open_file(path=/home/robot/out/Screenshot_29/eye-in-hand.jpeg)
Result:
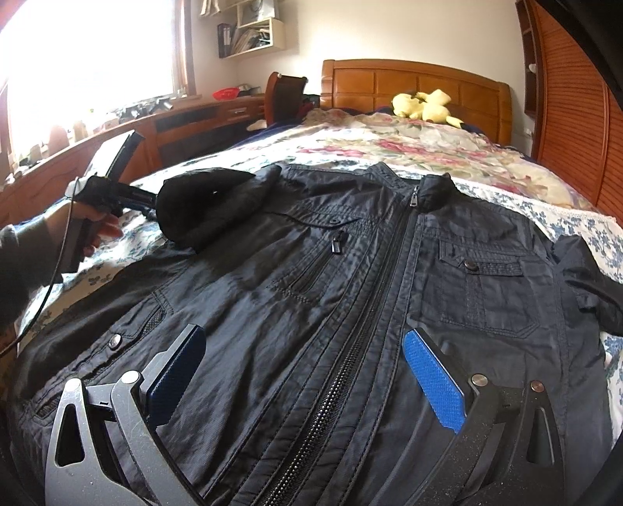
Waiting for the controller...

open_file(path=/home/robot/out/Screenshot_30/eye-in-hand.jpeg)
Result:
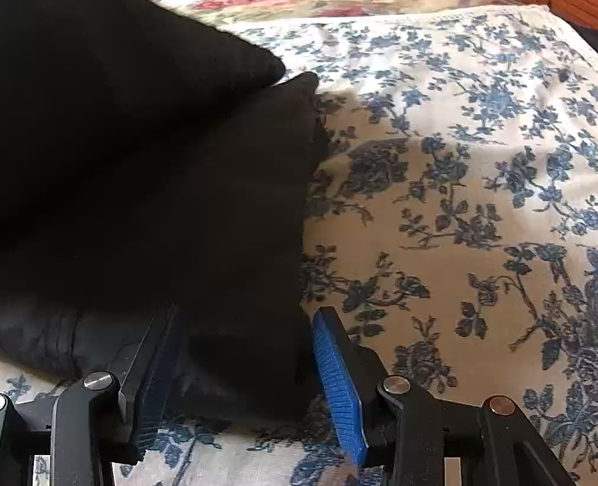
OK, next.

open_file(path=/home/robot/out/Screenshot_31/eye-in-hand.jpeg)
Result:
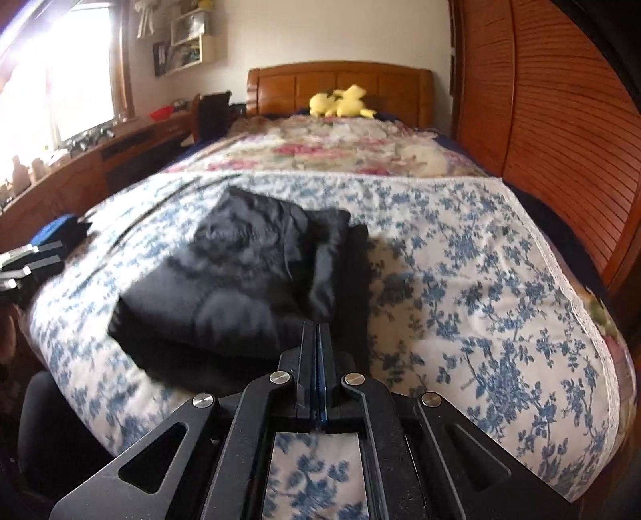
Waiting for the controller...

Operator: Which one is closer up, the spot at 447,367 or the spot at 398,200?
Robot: spot at 447,367
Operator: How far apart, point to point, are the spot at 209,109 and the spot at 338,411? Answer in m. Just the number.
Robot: 1.670
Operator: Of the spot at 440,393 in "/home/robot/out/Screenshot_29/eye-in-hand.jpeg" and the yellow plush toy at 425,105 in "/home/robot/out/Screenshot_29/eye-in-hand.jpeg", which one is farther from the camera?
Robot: yellow plush toy at 425,105 in "/home/robot/out/Screenshot_29/eye-in-hand.jpeg"
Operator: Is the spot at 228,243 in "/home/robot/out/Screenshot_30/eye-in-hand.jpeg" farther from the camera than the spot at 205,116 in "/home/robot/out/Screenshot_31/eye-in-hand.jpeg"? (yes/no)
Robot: no
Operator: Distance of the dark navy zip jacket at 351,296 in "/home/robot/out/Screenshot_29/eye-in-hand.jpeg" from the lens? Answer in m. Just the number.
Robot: 0.191
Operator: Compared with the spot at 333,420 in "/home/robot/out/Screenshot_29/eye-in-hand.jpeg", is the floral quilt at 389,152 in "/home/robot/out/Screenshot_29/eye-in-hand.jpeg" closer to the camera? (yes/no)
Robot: no
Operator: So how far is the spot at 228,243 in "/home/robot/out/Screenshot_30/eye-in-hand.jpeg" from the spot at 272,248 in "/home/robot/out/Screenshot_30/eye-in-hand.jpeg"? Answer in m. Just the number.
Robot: 0.019
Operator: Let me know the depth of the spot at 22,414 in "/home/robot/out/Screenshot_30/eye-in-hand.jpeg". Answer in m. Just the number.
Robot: 0.059
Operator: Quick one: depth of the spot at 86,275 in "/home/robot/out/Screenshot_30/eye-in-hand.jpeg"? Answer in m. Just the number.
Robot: 0.148
